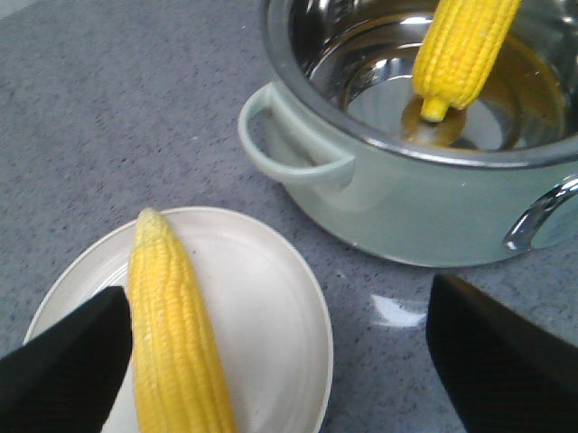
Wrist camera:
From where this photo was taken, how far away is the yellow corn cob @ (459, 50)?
296 mm.
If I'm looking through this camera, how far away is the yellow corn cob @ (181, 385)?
247 mm.
